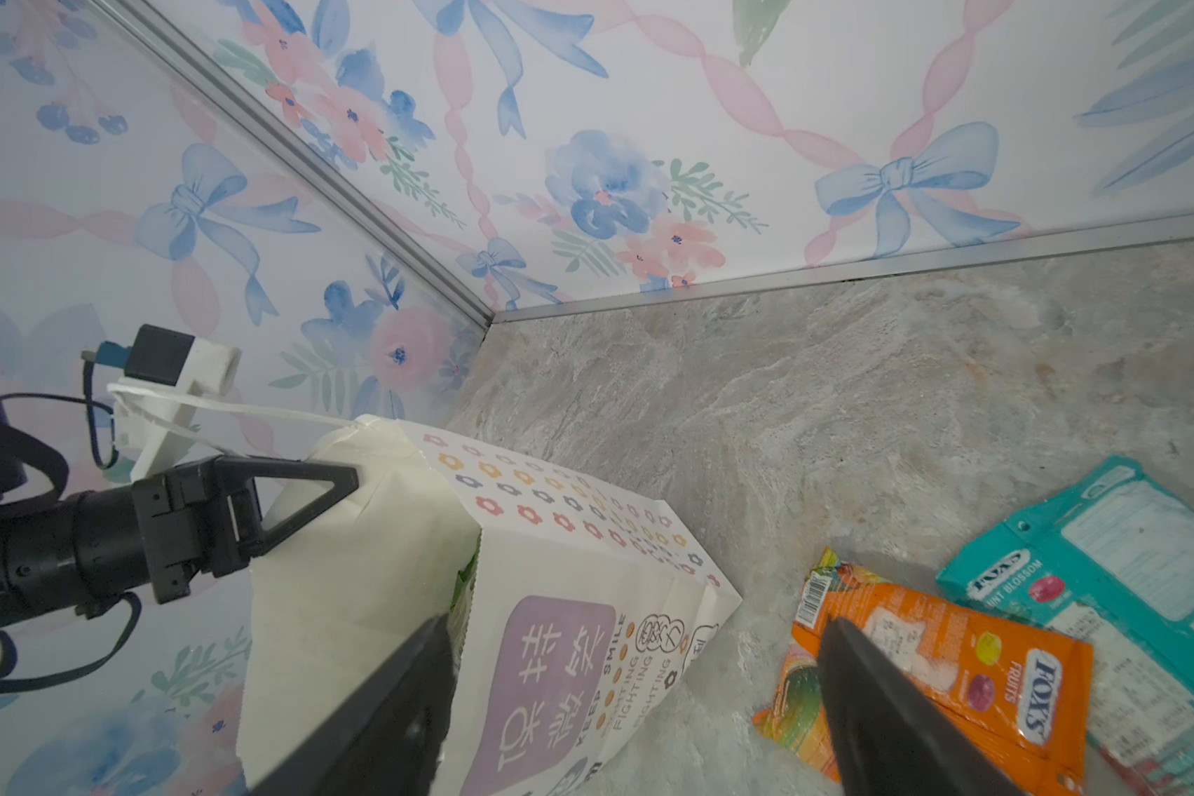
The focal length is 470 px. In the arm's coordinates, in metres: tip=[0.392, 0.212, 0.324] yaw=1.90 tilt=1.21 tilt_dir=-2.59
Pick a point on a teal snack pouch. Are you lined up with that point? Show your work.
Teal snack pouch: at (1175, 575)
Where the gripper would land if lowered straight down: (887, 746)
Error right in the picture ≈ 0.173 m
Error up in the picture ≈ 0.068 m
Picture right, in the arm's axes = (cos(yaw), sin(yaw)) = (cos(1.90), sin(1.90)) = (-0.323, 0.946)
Picture up, in the arm's axes = (-sin(yaw), cos(yaw)) = (-0.946, -0.323)
Move = error right · picture right + error up · picture up = 0.173 · (-0.323, 0.946) + 0.068 · (-0.946, -0.323) = (-0.120, 0.142) m
New position = tip + move = (0.392, 0.212) + (-0.120, 0.142) = (0.272, 0.354) m
Length of the move = √((-0.120)² + 0.142²) = 0.186 m
Lined up (within 0.02 m)? 0.186 ≥ 0.02, so no
